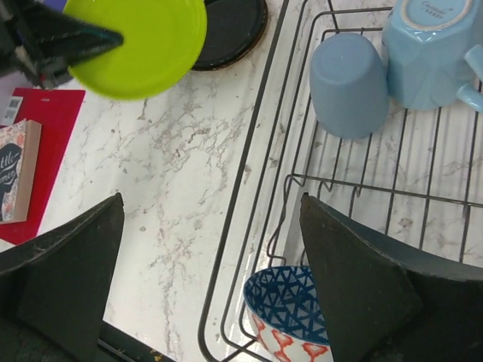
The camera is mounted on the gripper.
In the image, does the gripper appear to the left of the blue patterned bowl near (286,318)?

yes

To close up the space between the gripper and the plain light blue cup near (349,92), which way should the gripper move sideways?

right

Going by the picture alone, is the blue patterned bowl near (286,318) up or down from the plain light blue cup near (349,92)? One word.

down

